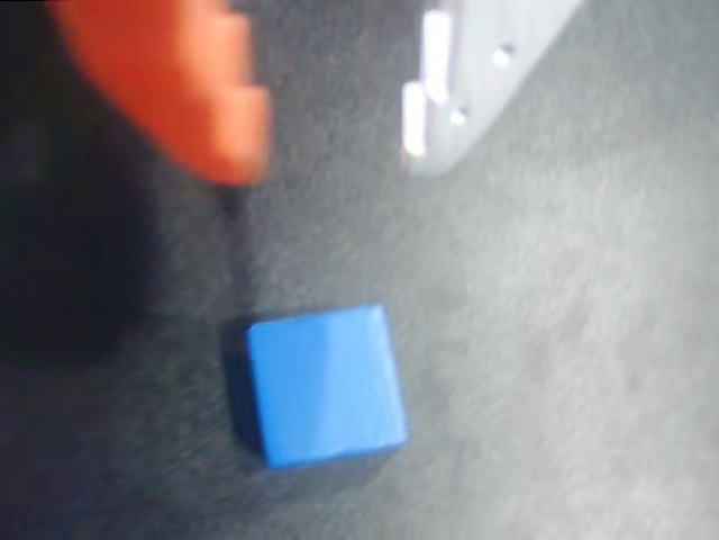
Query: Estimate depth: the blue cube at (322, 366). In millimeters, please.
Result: Around 162 millimeters.
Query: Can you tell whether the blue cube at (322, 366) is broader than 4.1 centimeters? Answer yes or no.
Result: No
